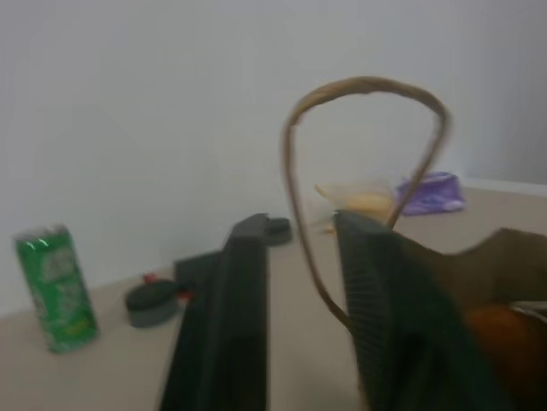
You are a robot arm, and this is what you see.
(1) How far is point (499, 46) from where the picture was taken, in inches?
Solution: 34.6 in
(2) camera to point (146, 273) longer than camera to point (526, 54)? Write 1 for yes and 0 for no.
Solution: 0
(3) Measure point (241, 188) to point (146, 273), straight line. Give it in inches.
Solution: 9.0 in
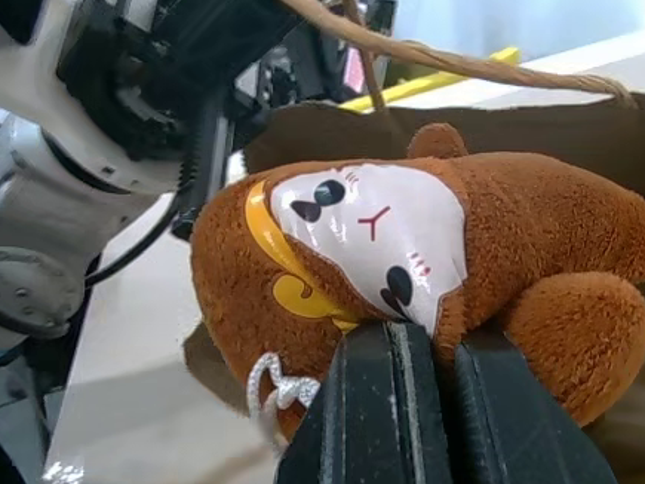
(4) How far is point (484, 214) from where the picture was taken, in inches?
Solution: 3.8 in
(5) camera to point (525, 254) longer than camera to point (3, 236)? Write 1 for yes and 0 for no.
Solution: 0
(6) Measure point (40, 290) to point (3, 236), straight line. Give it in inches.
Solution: 1.0 in
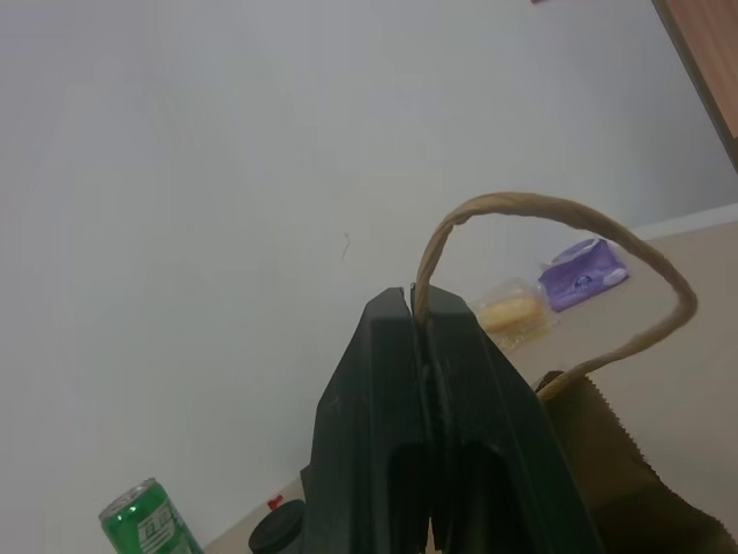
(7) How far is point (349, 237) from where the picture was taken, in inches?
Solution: 28.9 in
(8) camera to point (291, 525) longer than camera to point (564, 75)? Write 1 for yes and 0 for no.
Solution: 0
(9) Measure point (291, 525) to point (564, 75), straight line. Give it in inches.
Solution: 35.6 in
